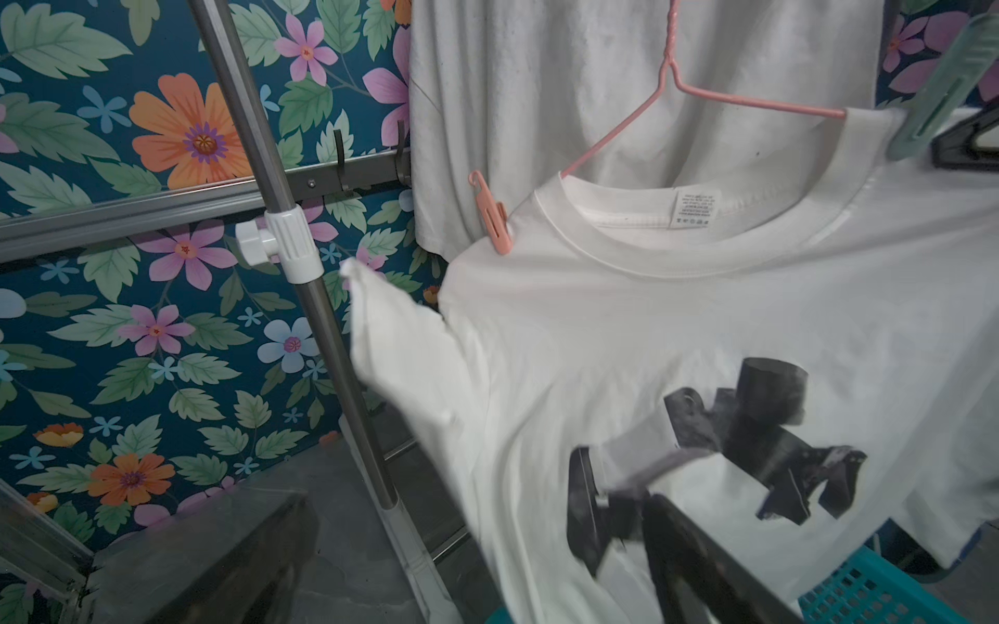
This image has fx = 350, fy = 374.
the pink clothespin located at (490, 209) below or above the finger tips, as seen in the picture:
Above.
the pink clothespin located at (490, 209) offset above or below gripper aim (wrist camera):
2.6 cm up.
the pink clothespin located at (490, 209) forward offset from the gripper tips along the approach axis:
25.3 cm.
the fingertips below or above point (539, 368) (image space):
Below.
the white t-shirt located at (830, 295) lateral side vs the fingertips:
Right.
